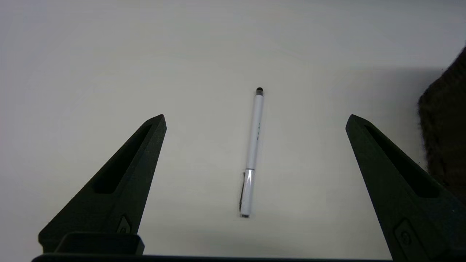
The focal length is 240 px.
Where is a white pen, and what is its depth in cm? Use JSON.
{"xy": [246, 193], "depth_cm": 25.9}
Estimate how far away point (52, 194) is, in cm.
26.3
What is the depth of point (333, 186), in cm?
25.9
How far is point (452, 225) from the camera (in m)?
0.069
